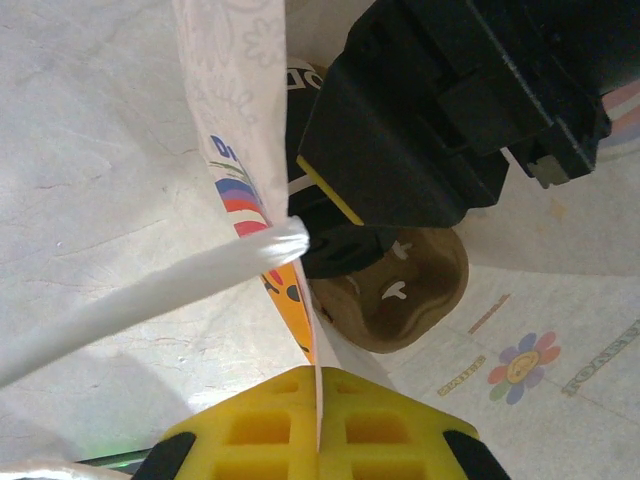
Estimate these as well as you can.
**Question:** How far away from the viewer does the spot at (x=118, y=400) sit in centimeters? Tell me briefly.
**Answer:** About 30.2 cm from the camera.

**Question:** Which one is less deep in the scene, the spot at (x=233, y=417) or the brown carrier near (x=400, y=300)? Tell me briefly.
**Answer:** Should be the spot at (x=233, y=417).

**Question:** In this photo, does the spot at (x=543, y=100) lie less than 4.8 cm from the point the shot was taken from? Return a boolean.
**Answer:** False

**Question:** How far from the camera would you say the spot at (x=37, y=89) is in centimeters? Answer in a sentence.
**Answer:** The spot at (x=37, y=89) sits about 29.6 cm away.

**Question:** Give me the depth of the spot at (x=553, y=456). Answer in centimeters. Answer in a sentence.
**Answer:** That's 33.6 cm.

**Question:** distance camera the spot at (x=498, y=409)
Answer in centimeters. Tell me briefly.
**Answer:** Roughly 33.2 cm.

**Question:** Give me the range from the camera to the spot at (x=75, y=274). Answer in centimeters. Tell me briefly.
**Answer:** About 29.9 cm from the camera.

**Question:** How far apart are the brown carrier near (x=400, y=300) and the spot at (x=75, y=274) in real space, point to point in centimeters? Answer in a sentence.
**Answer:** I'd say 24.8 cm.

